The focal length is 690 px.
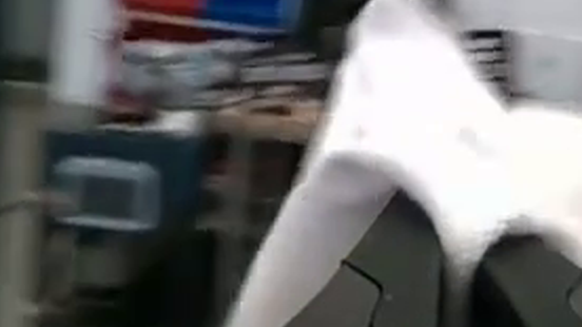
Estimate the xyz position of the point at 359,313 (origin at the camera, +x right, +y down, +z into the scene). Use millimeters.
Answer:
(7, 14, 66)

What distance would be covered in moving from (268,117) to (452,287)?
8.520 ft

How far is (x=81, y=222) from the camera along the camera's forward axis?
2.70 m

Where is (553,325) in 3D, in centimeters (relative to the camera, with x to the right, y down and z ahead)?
(2.4, 1.5, 6.2)

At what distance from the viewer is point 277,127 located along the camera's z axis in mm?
2633

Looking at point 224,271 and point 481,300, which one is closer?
point 481,300

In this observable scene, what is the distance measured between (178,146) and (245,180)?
0.29 meters

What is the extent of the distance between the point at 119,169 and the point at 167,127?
233 millimetres

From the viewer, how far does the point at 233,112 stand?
105.10 inches

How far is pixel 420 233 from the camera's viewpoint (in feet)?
0.28

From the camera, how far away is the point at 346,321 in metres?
0.06

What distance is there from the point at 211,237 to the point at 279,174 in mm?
357

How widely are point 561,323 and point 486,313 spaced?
0.02 meters

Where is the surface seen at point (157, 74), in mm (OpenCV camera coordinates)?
(-508, -347, 2706)

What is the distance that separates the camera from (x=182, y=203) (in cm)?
265.1

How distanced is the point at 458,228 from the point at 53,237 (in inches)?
111.13

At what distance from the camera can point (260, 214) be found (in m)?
2.73

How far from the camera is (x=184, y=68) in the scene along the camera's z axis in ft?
8.91

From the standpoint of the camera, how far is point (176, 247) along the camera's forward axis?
8.834ft

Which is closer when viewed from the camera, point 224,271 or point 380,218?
point 380,218
